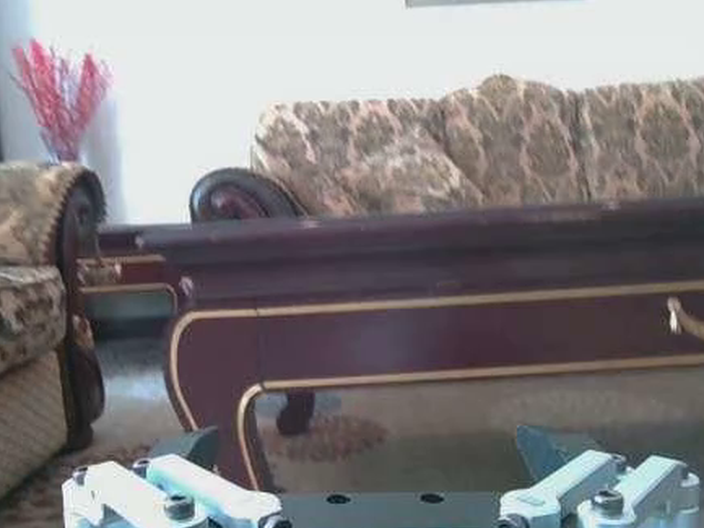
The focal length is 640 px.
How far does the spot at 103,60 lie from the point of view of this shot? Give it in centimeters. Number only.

273.8

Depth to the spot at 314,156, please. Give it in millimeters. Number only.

2471

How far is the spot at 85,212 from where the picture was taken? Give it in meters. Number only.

1.497

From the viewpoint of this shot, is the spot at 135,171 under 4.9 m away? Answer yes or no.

Yes

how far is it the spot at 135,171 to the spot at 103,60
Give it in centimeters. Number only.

47.9

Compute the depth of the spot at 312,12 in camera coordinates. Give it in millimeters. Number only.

2761

